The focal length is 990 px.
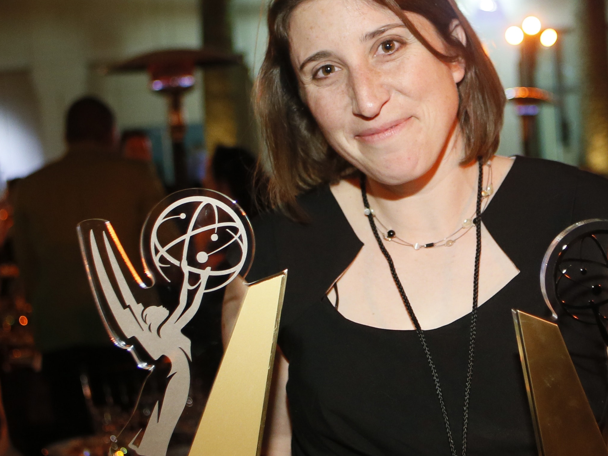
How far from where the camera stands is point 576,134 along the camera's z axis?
15.1 m

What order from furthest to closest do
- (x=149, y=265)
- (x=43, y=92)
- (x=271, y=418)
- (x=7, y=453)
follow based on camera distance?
1. (x=43, y=92)
2. (x=7, y=453)
3. (x=271, y=418)
4. (x=149, y=265)

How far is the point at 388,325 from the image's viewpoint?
131cm

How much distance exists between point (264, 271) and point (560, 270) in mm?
500

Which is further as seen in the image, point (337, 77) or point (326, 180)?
point (326, 180)

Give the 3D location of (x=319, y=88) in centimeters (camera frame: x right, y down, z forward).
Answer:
(2, -17, 122)

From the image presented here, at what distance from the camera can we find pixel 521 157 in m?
1.42

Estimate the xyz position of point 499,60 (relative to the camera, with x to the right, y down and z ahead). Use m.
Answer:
(2.53, -2.17, 12.84)

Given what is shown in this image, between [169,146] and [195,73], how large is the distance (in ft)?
16.8

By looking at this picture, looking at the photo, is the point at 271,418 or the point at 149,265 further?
the point at 271,418

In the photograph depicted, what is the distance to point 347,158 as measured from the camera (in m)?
1.25

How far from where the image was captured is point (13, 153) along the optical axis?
16.2 metres

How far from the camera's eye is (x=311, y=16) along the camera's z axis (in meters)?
1.22

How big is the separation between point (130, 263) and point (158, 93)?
6.83 m

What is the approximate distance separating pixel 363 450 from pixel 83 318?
127 inches

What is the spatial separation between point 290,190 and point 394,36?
36 cm

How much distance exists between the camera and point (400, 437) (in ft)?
4.14

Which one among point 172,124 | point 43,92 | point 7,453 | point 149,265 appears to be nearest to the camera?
point 149,265

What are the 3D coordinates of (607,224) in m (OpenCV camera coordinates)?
(0.32, 0.00, 1.02)

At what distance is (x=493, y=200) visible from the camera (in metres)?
1.36

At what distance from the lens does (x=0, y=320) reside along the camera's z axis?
605cm

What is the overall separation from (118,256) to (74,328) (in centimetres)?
331

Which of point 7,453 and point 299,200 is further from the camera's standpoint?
point 7,453
